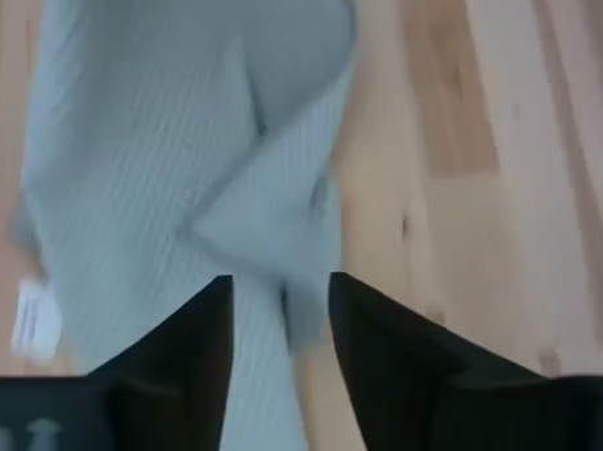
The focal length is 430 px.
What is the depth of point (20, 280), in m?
0.29
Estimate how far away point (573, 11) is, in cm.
24.6
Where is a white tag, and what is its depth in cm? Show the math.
Position in the image: (38, 326)
Edge pixels: (32, 359), (44, 283)
Apparent size = √((44 − 32)² + (359 − 283)²) = 77 px
Real size ≈ 5.1 cm
Distance = focal length × real size / apparent size = 430 × 5.1 / 77 = 28.5 cm
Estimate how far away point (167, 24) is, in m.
0.30
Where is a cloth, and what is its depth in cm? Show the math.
Position in the image: (190, 88)
Edge pixels: (24, 197), (340, 218)
Apparent size = √((340 − 24)² + (218 − 197)²) = 317 px
Real size ≈ 21.3 cm
Distance = focal length × real size / apparent size = 430 × 21.3 / 317 = 28.9 cm
